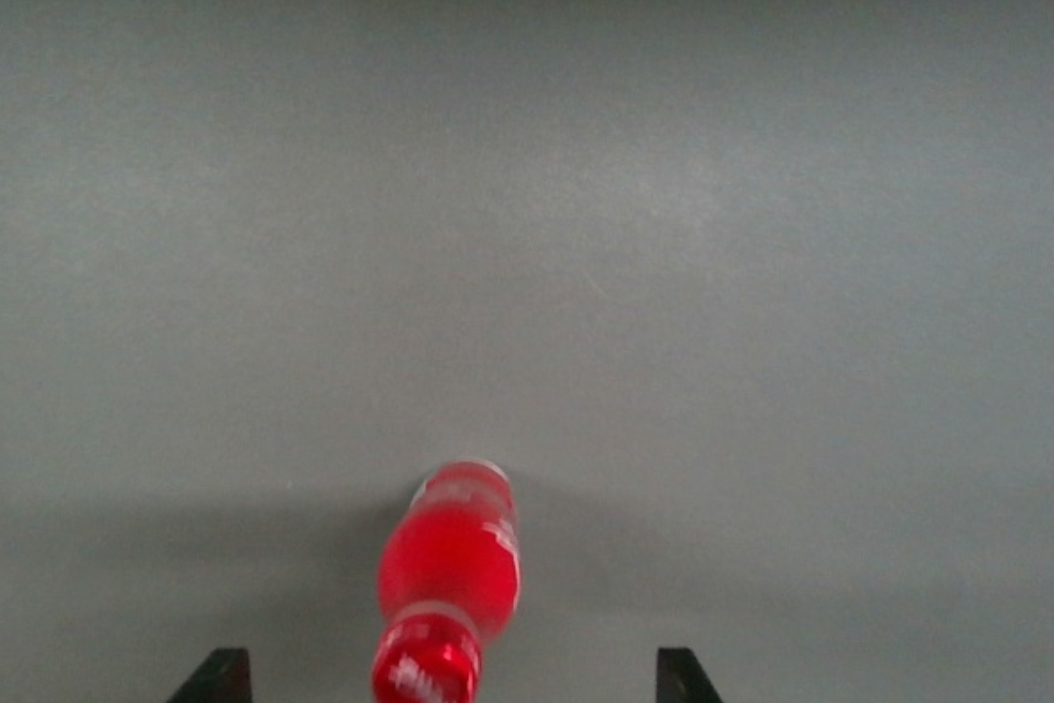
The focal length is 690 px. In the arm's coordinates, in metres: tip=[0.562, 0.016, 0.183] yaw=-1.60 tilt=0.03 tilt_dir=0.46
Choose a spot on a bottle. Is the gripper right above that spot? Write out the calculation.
Bottle: pixel (448, 573)
Going straight down, the gripper lands at: (448, 646)
Gap right in the picture ≈ -0.004 m
Gap up in the picture ≈ 0.004 m
Picture right, in the arm's axes = (cos(yaw), sin(yaw)) = (cos(-1.60), sin(-1.60)) = (-0.029, -1.000)
Picture up, in the arm's axes = (-sin(yaw), cos(yaw)) = (1.000, -0.029)
Move = gap right × picture right + gap up × picture up = -0.004 × (-0.029, -1.000) + 0.004 × (1.000, -0.029) = (0.004, 0.004) m
New position = tip + move = (0.562, 0.016) + (0.004, 0.004) = (0.566, 0.020) m
Length of the move = √(0.004² + 0.004²) = 0.006 m
Lined up (within 0.02 m)? 0.006 < 0.02, so yes
